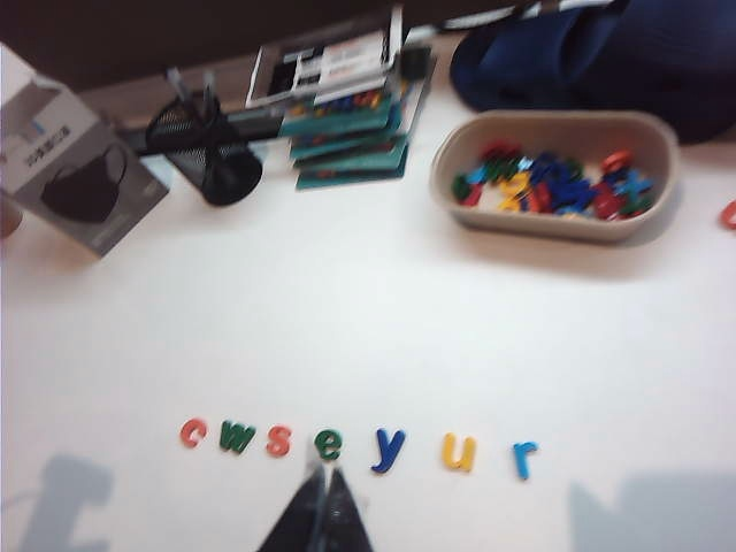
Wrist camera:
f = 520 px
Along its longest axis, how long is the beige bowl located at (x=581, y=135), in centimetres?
18.8
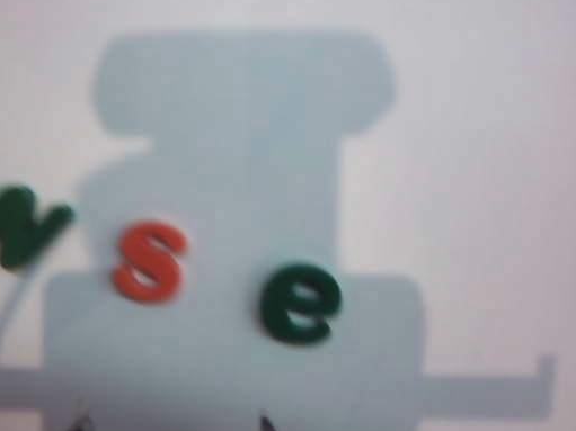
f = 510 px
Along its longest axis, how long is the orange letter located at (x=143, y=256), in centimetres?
2.3
